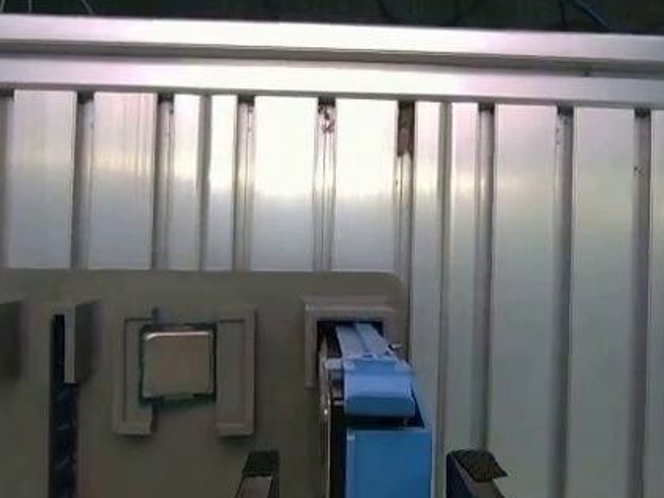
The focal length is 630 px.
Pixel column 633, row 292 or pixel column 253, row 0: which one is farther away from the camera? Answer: Pixel column 253, row 0
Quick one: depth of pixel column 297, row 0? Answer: 113.7 cm
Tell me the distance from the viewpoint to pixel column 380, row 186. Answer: 31.2 cm
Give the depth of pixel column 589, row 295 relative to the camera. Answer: 31.5 cm
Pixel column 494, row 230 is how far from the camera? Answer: 31.3 cm
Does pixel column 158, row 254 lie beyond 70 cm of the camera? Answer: No
